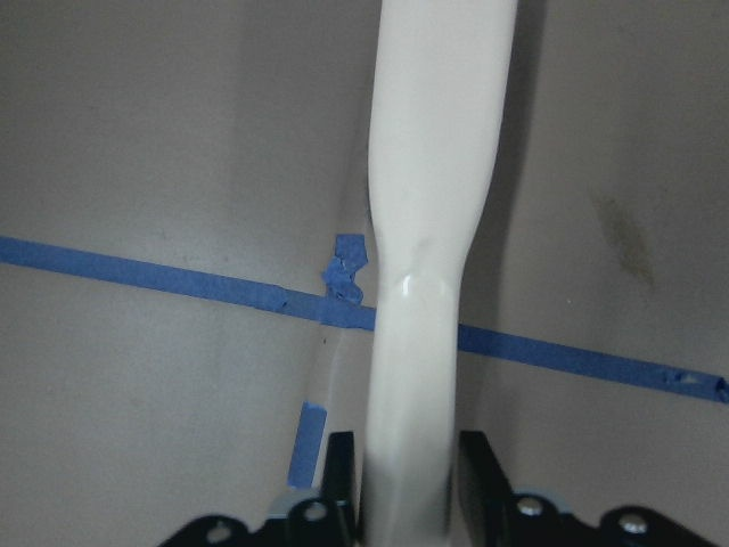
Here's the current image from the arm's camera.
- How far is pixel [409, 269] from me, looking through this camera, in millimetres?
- Roughly 143 mm.
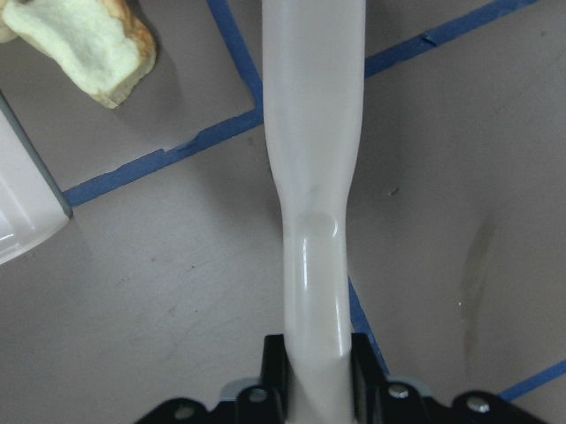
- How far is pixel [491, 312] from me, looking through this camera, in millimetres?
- Roughly 270 mm.
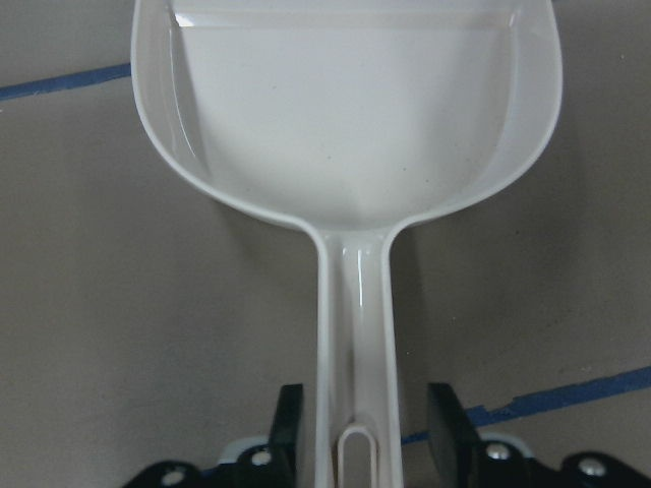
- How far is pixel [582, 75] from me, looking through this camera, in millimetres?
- Roughly 291 mm.
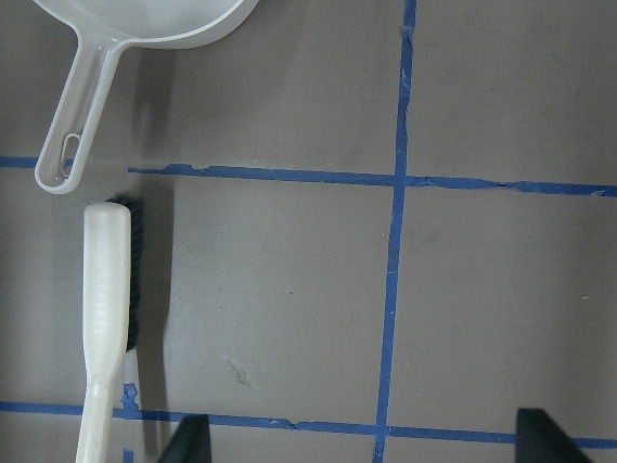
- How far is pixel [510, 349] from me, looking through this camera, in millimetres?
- Roughly 467 mm.
